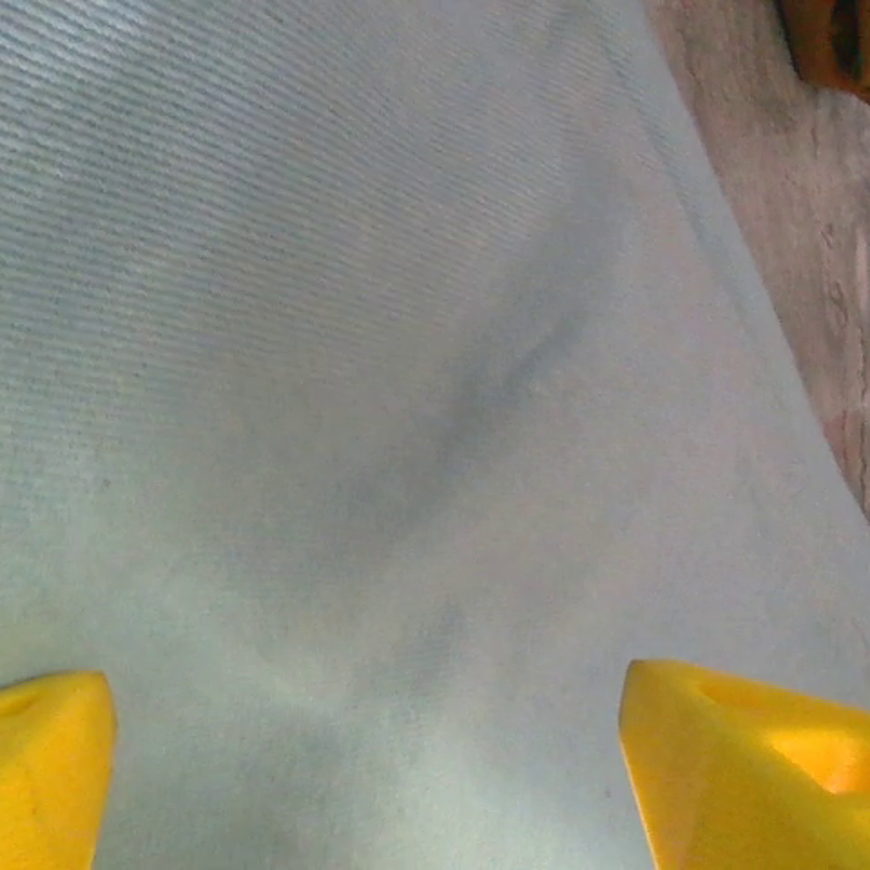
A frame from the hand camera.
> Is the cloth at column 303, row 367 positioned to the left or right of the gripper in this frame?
left
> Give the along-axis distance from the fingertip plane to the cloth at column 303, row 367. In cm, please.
About 5.0 cm.
